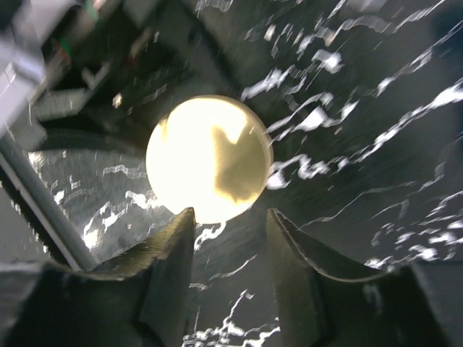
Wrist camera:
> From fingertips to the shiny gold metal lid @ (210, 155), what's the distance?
5 centimeters
